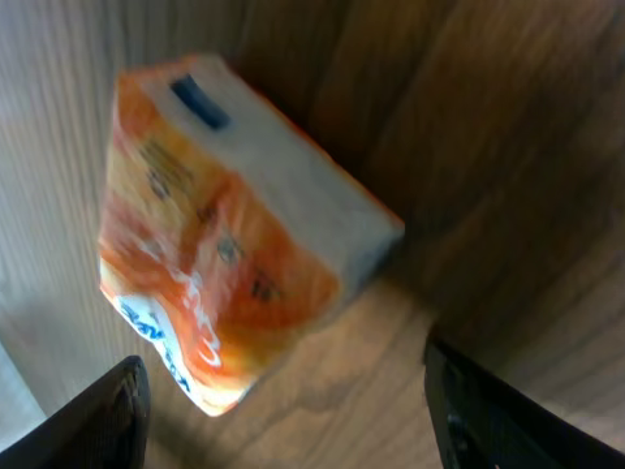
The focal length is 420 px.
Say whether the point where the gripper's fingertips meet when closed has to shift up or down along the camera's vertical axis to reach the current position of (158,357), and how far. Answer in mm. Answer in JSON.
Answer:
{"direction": "down", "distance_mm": 25}

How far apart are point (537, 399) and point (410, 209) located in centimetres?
4.9

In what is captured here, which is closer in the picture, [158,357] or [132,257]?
[132,257]

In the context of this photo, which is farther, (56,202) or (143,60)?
(56,202)

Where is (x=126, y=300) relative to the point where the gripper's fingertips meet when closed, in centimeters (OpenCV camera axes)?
(-3.7, -1.8, 0.5)

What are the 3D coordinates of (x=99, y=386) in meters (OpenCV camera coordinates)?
(-0.040, 0.028, 0.075)

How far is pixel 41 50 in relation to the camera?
0.114m

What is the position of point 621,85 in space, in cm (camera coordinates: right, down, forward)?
(3.9, -1.9, 5.7)

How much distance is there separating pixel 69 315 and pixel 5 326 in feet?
0.660

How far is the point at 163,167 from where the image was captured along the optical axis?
0.217ft

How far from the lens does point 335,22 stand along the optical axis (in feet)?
0.229

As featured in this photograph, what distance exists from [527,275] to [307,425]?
0.105m

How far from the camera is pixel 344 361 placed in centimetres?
12.0

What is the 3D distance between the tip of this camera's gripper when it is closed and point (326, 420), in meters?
0.059

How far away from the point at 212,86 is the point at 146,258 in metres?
0.037

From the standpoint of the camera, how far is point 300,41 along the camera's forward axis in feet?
0.245

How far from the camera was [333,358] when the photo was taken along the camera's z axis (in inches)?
4.81

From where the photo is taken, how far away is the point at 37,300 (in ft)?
0.857

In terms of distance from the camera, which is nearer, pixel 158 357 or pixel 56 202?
pixel 56 202

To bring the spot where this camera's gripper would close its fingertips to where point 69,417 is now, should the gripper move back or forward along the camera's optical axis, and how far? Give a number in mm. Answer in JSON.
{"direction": "back", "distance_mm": 29}

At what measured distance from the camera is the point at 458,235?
0.263 feet

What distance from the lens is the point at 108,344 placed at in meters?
0.230

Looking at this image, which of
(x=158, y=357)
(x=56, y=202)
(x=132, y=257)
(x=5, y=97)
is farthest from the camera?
(x=158, y=357)

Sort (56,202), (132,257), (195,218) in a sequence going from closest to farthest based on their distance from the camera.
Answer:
(195,218)
(132,257)
(56,202)

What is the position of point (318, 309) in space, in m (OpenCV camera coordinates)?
(0.001, 0.011, 0.063)

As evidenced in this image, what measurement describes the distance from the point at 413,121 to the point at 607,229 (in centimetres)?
3.3

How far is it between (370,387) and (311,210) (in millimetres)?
75
